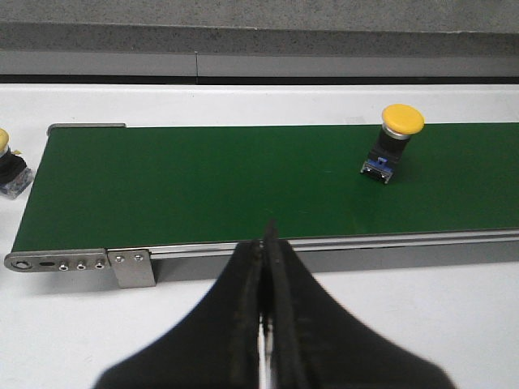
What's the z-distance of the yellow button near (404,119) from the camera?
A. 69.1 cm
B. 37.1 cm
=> B
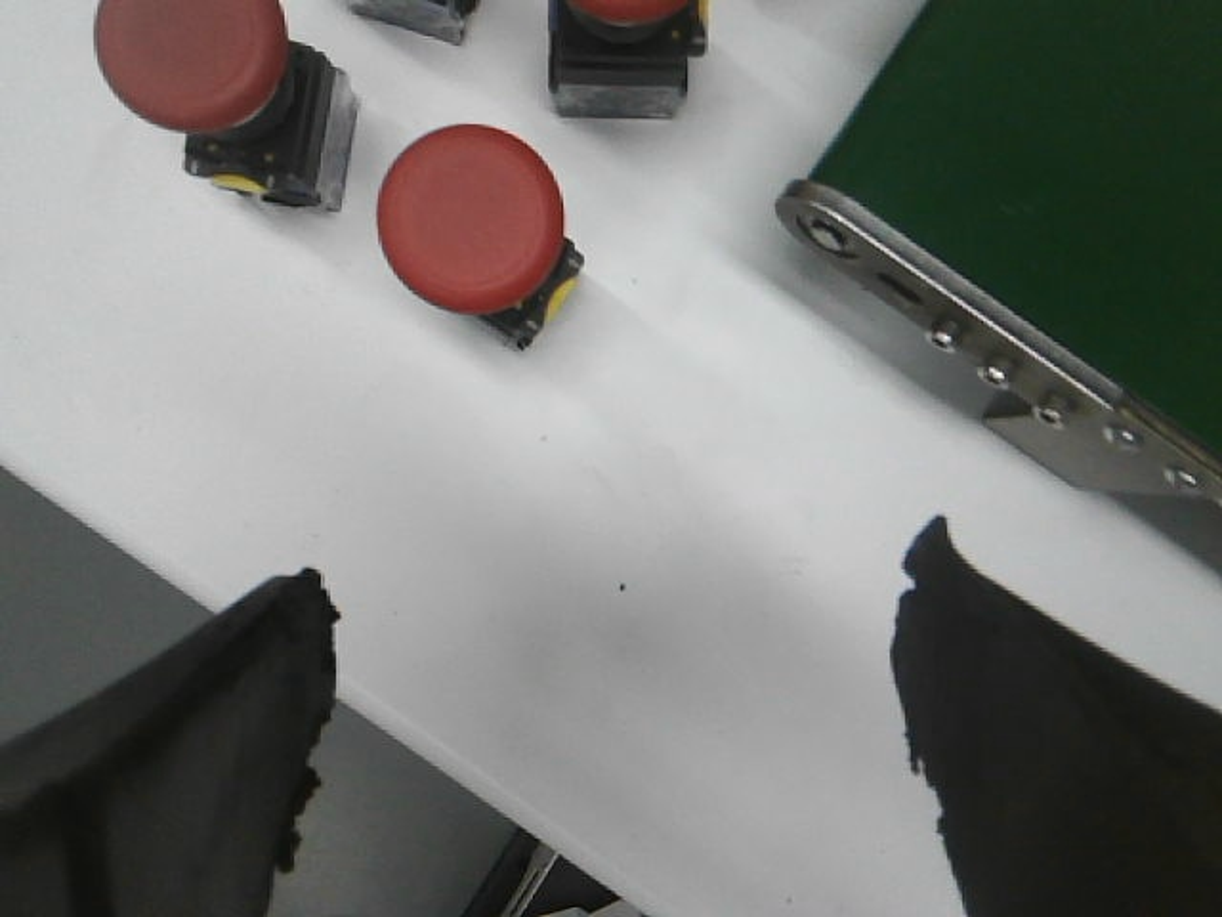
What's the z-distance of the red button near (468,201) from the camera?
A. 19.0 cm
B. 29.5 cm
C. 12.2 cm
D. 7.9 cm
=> A
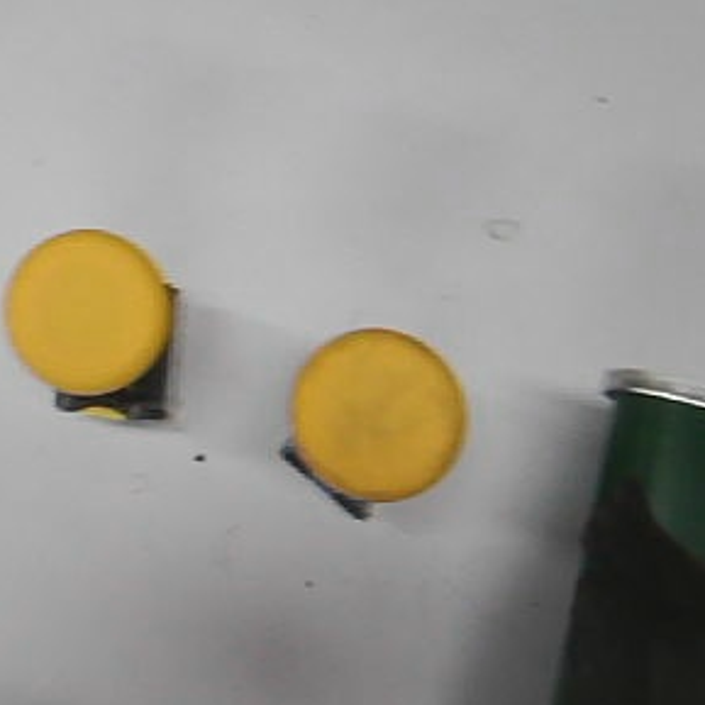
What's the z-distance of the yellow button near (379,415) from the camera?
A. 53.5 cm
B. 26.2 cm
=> B
